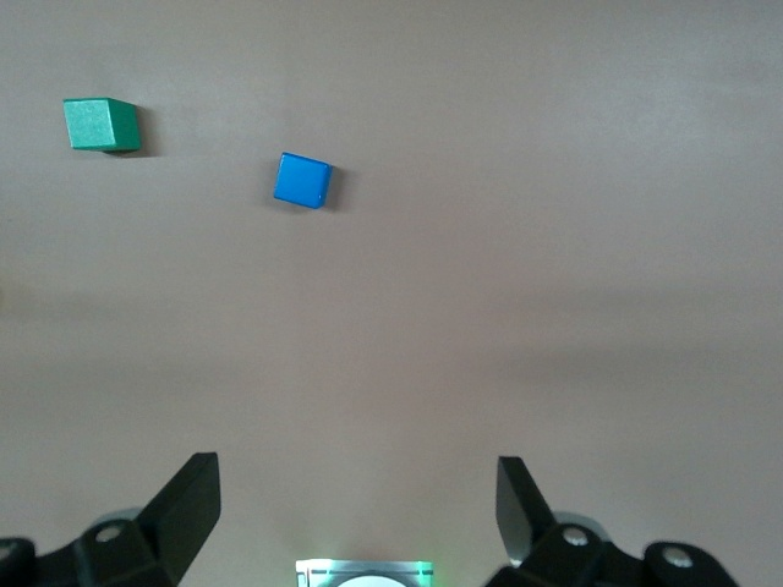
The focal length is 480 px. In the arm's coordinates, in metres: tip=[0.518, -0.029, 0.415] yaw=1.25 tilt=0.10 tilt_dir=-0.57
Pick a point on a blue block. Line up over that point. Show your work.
Blue block: pixel (302, 177)
Going straight down, the gripper lands at: (390, 271)
Offset right in the picture ≈ -0.090 m
Offset up in the picture ≈ 0.110 m
Picture right, in the arm's axes = (cos(yaw), sin(yaw)) = (cos(1.25), sin(1.25)) = (0.315, 0.949)
Picture up, in the arm's axes = (-sin(yaw), cos(yaw)) = (-0.949, 0.315)
Move = offset right × picture right + offset up × picture up = -0.090 × (0.315, 0.949) + 0.110 × (-0.949, 0.315) = (-0.133, -0.051) m
New position = tip + move = (0.518, -0.029) + (-0.133, -0.051) = (0.385, -0.080) m
Distance to move = √((-0.133)² + (-0.051)²) = 0.142 m
Lined up before moving (within 0.02 m)? 0.142 ≥ 0.02, so no
